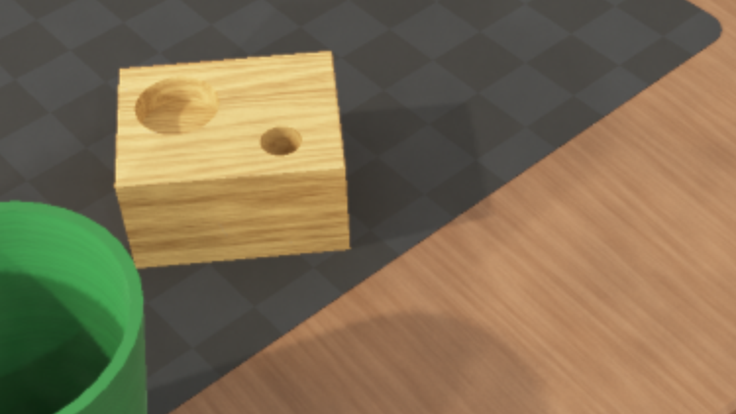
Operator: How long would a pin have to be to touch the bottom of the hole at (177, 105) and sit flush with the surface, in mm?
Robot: 10
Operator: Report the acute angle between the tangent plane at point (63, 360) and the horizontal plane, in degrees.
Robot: 82
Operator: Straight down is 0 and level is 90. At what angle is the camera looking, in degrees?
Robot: 43
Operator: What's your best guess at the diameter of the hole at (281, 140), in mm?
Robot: 13
